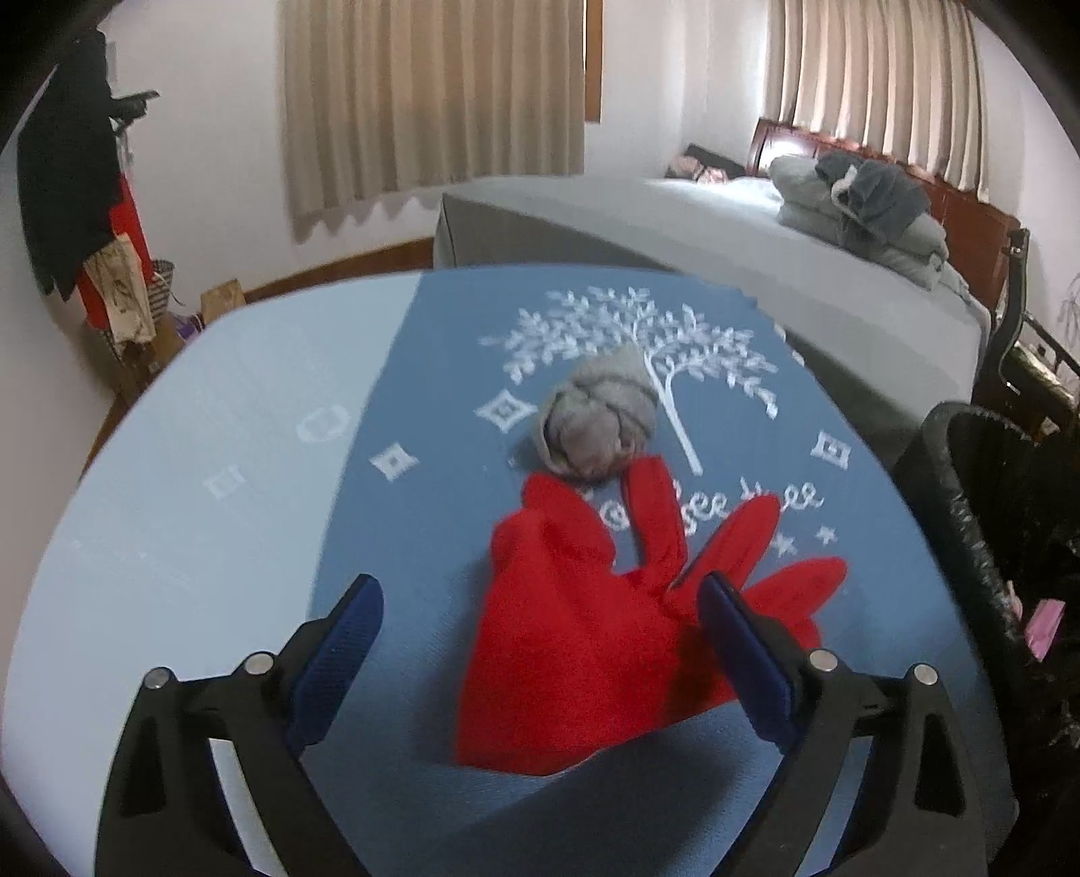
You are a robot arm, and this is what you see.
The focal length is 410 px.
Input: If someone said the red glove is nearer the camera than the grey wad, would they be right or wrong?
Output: right
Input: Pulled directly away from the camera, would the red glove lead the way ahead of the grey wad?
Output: no
